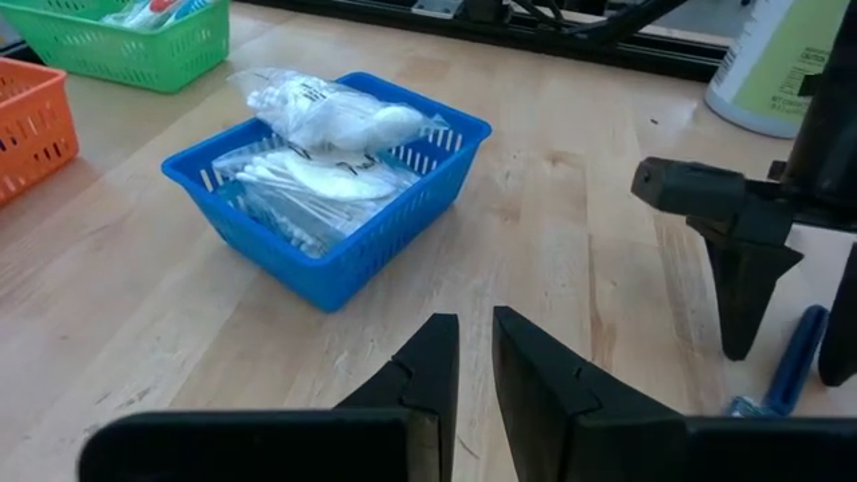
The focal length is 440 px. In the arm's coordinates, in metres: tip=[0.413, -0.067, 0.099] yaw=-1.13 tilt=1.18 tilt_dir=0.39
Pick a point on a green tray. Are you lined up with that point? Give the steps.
Green tray: pixel (156, 59)
Spot straight below the gripper: (428, 471)
Gap right in the picture ~ -0.227 m
Gap up in the picture ~ 0.284 m
Picture right, in the arm's axes = (cos(yaw), sin(yaw)) = (cos(-1.13), sin(-1.13)) = (0.427, -0.904)
Picture up, in the arm's axes = (-sin(yaw), cos(yaw)) = (0.904, 0.427)
Move = gap right * picture right + gap up * picture up = -0.227 * (0.427, -0.904) + 0.284 * (0.904, 0.427) = (0.160, 0.326) m
New position = tip + move = (0.413, -0.067) + (0.160, 0.326) = (0.573, 0.259) m
Distance to move = sqrt(0.160**2 + 0.326**2) = 0.363 m
Lined up (within 0.02 m)? 0.363 >= 0.02, so no
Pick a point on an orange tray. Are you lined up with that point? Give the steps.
Orange tray: pixel (36, 126)
Spot straight below the gripper: (428, 471)
Gap right in the picture ~ -0.246 m
Gap up in the picture ~ 0.174 m
Picture right, in the arm's axes = (cos(yaw), sin(yaw)) = (cos(-1.13), sin(-1.13)) = (0.427, -0.904)
Picture up, in the arm's axes = (-sin(yaw), cos(yaw)) = (0.904, 0.427)
Move = gap right * picture right + gap up * picture up = -0.246 * (0.427, -0.904) + 0.174 * (0.904, 0.427) = (0.052, 0.297) m
New position = tip + move = (0.413, -0.067) + (0.052, 0.297) = (0.465, 0.230) m
Distance to move = sqrt(0.052**2 + 0.297**2) = 0.302 m
Lined up (within 0.02 m)? 0.302 >= 0.02, so no
